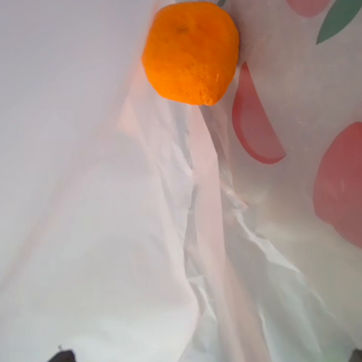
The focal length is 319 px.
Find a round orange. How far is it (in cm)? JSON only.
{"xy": [191, 53], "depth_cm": 17.1}
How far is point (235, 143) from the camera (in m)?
0.251
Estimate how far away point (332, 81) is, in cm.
15.0
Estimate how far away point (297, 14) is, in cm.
15.1
